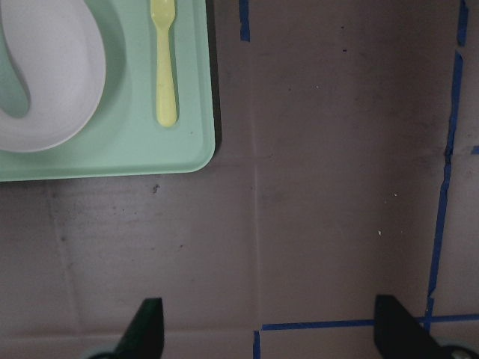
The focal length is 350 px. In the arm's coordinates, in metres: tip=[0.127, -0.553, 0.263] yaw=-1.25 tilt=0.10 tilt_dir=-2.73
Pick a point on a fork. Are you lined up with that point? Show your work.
Fork: pixel (163, 13)
Going straight down, the gripper lands at: (250, 183)
Error right in the image ≈ -0.086 m
Error up in the image ≈ 0.189 m
Image right, in the arm's axes = (cos(yaw), sin(yaw)) = (cos(-1.25), sin(-1.25)) = (0.315, -0.949)
Image up, in the arm's axes = (-sin(yaw), cos(yaw)) = (0.949, 0.315)
Move = error right × image right + error up × image up = -0.086 × (0.315, -0.949) + 0.189 × (0.949, 0.315) = (0.152, 0.141) m
Goal = tip + move = (0.127, -0.553) + (0.152, 0.141) = (0.279, -0.412) m
Length of the move = √(0.152² + 0.141²) = 0.207 m
Lined up (within 0.02 m)? 0.207 ≥ 0.02, so no
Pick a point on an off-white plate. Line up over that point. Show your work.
Off-white plate: pixel (54, 37)
Going straight down, the gripper lands at: (250, 183)
Error right in the image ≈ -0.204 m
Error up in the image ≈ 0.169 m
Image right, in the arm's axes = (cos(yaw), sin(yaw)) = (cos(-1.25), sin(-1.25)) = (0.315, -0.949)
Image up, in the arm's axes = (-sin(yaw), cos(yaw)) = (0.949, 0.315)
Move = error right × image right + error up × image up = -0.204 × (0.315, -0.949) + 0.169 × (0.949, 0.315) = (0.096, 0.247) m
Goal = tip + move = (0.127, -0.553) + (0.096, 0.247) = (0.223, -0.306) m
Length of the move = √(0.096² + 0.247²) = 0.265 m
Lined up before moving (within 0.02 m)? 0.265 ≥ 0.02, so no
